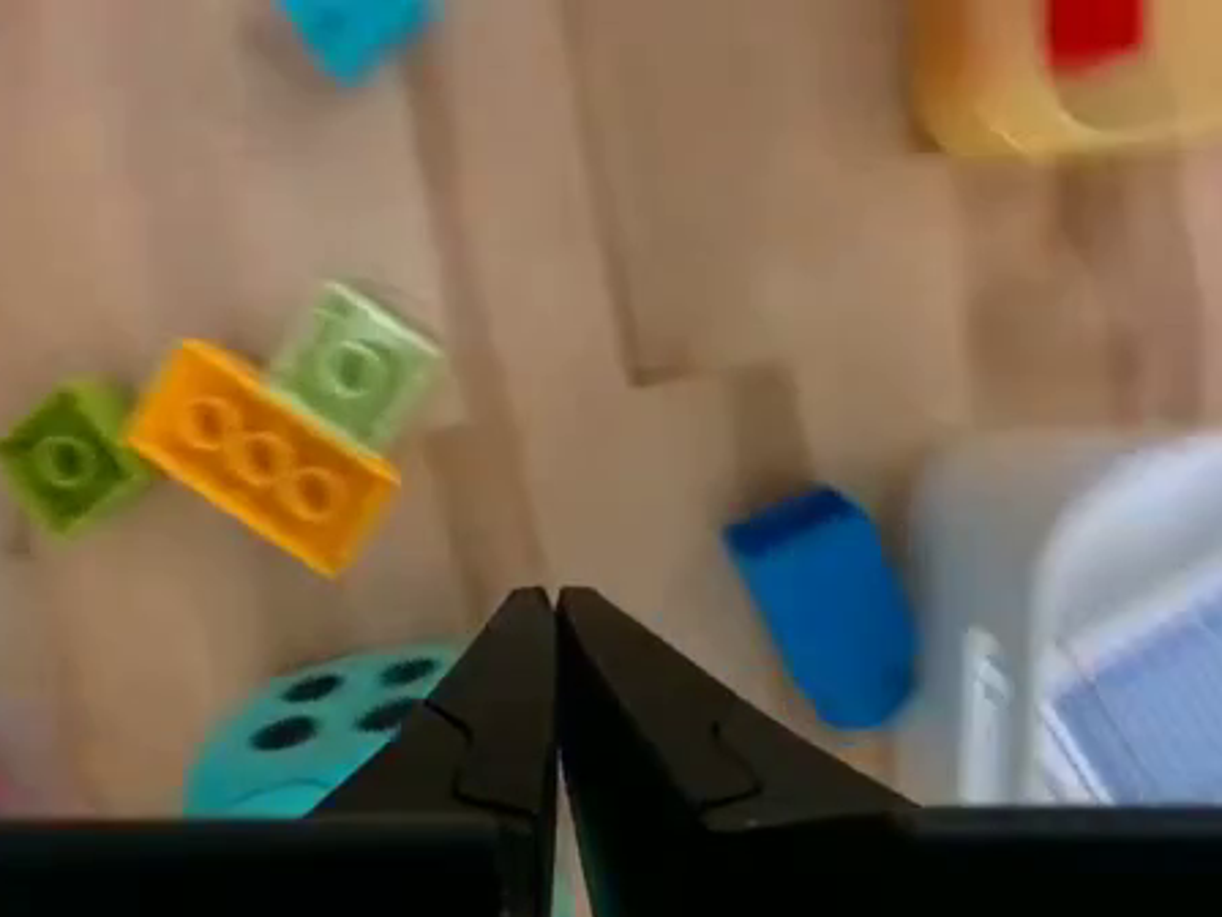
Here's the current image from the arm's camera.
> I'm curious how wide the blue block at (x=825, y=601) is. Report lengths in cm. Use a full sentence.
Side to side, the width of the blue block at (x=825, y=601) is about 3.4 cm.
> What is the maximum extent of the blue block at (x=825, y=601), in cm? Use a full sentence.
Tip to tip, the blue block at (x=825, y=601) measures about 6.1 cm.
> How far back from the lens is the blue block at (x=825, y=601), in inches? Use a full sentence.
Seen from the camera, the blue block at (x=825, y=601) lies at a depth of 8.4 in.
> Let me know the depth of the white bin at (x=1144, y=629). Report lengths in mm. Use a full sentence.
The white bin at (x=1144, y=629) is at a depth of 226 mm.
